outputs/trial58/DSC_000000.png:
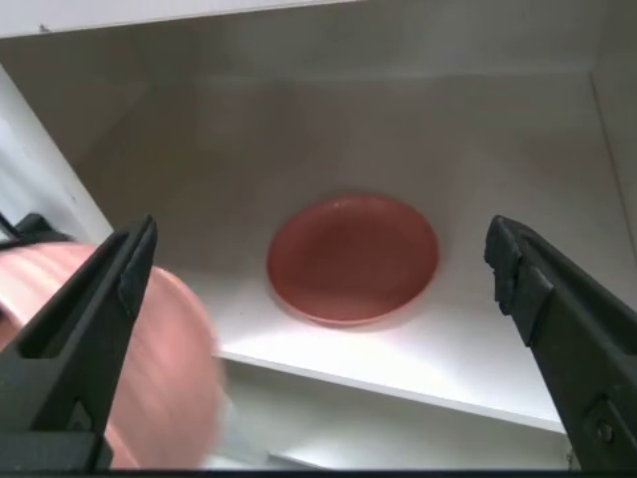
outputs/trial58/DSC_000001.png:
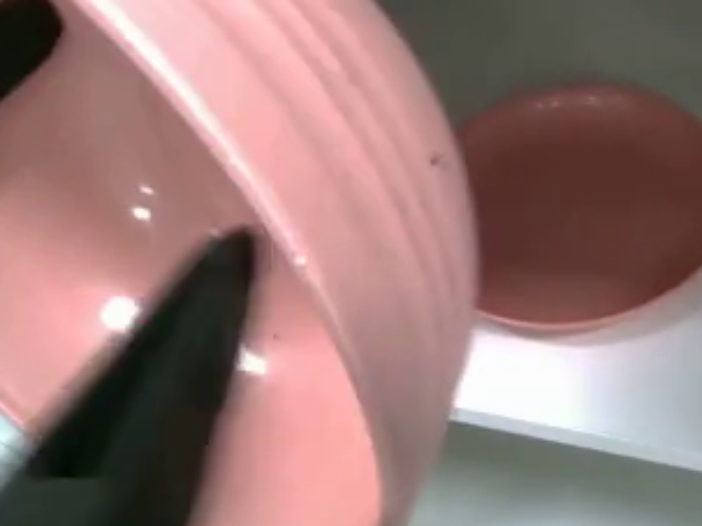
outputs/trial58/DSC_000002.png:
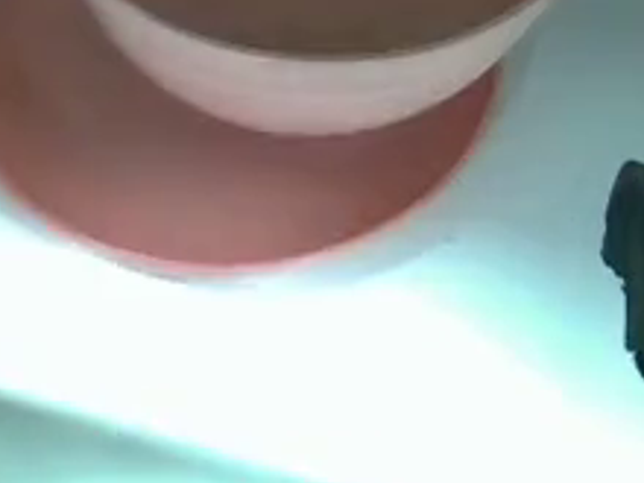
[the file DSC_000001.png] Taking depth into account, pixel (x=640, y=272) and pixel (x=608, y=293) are 17 mm apart.
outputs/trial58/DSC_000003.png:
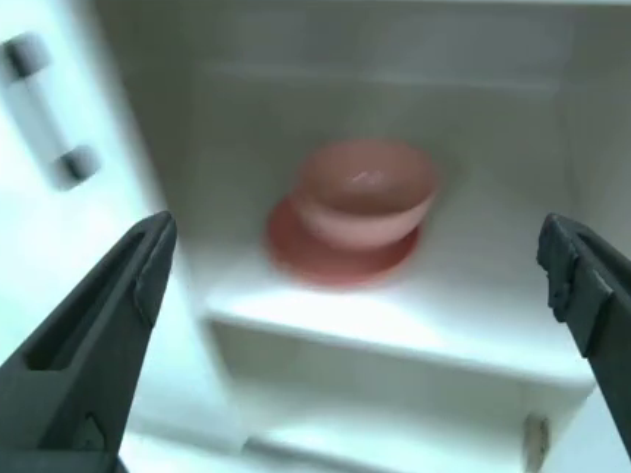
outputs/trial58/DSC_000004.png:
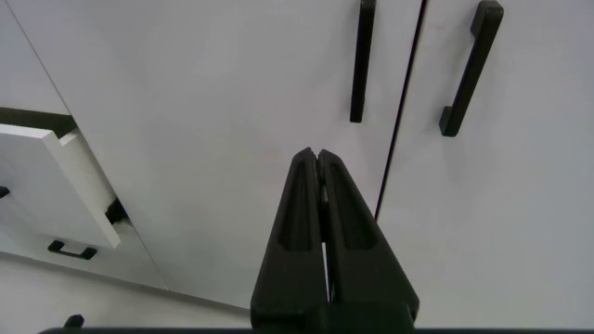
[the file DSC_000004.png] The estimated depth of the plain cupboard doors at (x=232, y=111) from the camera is 305 mm.
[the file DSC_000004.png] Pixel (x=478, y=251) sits 348 mm from the camera.
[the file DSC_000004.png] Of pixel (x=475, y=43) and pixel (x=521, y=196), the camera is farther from pixel (x=521, y=196).
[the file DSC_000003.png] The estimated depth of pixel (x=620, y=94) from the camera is 426 mm.
